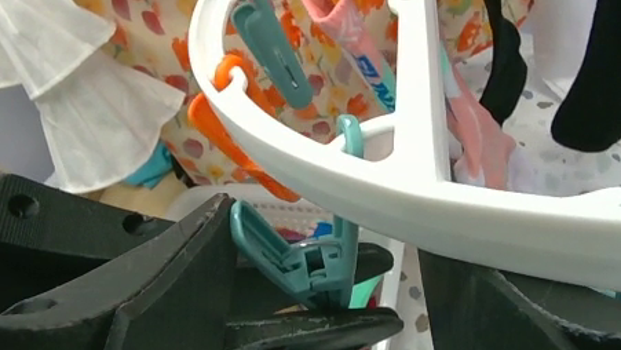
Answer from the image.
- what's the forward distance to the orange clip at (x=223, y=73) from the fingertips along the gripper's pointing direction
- 34 mm
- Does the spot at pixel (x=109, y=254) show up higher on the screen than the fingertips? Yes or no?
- no
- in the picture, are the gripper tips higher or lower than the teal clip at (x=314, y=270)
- higher
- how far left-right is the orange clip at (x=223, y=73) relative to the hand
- left 30 mm
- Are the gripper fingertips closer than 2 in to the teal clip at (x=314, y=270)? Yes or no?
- yes
